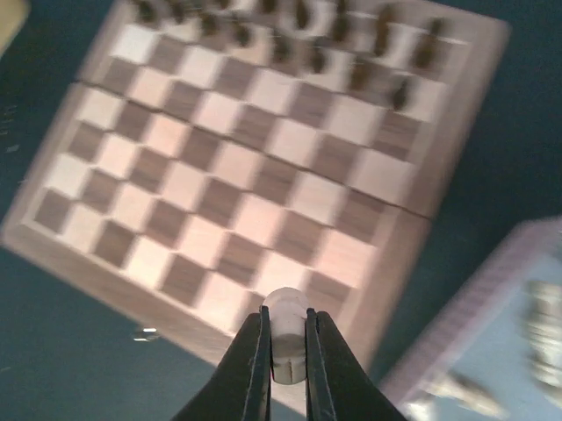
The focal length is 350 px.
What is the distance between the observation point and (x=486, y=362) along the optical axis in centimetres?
21.6

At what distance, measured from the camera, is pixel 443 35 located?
0.756ft

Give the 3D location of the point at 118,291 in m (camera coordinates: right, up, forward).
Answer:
(-0.114, -0.058, 0.245)

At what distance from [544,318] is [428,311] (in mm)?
64

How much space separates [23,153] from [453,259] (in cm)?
36.6

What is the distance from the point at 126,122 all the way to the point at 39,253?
0.397 feet

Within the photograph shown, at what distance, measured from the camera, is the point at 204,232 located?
0.786 ft

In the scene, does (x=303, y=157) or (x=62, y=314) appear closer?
(x=303, y=157)

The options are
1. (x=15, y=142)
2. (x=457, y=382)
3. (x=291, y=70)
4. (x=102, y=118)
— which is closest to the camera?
(x=457, y=382)

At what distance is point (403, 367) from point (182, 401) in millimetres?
159

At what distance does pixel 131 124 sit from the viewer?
0.262 meters

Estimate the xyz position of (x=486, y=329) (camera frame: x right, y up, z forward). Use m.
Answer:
(0.134, -0.076, 0.219)

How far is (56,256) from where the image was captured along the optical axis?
0.258 m

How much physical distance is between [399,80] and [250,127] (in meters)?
0.107

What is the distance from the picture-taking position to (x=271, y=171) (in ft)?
0.777

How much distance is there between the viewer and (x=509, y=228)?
0.749ft

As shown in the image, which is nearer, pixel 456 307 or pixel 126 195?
pixel 456 307

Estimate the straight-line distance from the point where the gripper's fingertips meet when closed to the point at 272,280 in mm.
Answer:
132

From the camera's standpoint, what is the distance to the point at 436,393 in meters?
0.207

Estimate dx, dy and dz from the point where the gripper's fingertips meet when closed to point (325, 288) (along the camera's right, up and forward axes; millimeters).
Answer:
(28, -16, 124)

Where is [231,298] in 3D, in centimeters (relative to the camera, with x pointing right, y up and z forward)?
(-3.1, -5.8, 23.0)

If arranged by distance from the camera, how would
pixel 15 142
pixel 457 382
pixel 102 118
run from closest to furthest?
pixel 457 382, pixel 102 118, pixel 15 142

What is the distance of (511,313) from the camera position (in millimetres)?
218

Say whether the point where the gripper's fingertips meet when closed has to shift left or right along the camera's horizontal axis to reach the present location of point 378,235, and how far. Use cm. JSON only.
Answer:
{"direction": "right", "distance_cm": 6.2}

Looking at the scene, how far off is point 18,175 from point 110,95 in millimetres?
122

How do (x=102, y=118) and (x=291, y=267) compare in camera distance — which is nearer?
(x=291, y=267)

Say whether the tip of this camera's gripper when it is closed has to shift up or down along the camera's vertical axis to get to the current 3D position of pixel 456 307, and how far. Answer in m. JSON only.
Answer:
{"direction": "down", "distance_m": 0.027}
